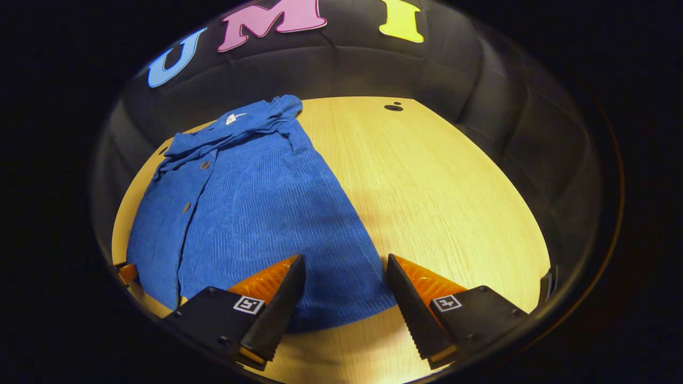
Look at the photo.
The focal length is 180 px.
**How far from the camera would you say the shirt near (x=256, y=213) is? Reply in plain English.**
Roughly 17.7 centimeters.

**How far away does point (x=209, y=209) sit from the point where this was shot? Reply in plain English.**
Estimated at 17.8 centimeters.

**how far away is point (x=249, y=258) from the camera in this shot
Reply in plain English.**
Roughly 14.1 centimeters.

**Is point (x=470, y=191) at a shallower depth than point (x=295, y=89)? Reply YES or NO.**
YES

